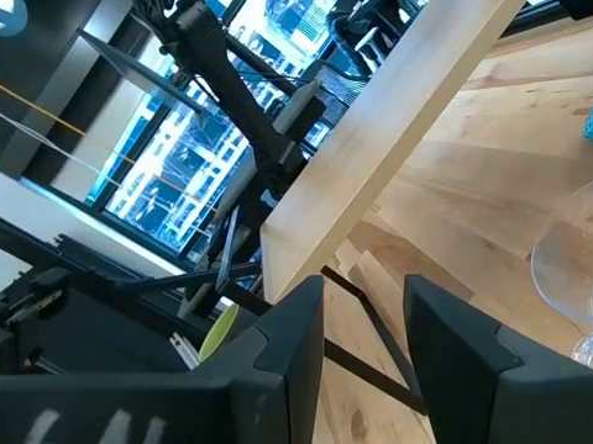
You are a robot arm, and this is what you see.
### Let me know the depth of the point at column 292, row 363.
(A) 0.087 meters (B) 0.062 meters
B

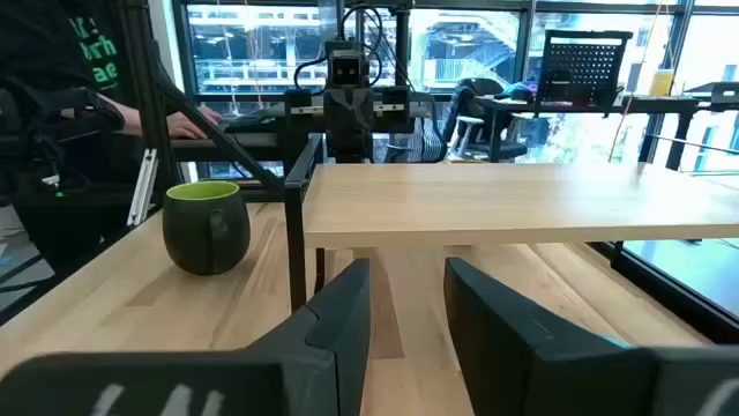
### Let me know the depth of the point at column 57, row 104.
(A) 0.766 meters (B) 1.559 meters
A

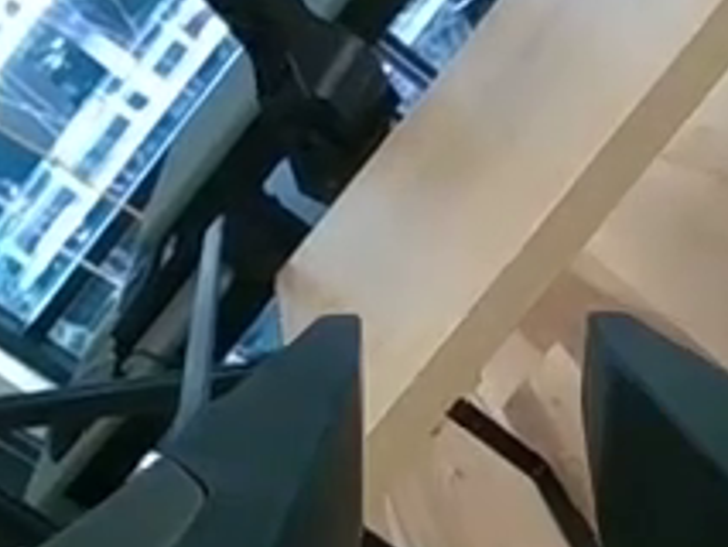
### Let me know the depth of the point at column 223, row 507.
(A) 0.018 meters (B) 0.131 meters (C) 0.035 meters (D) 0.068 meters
D

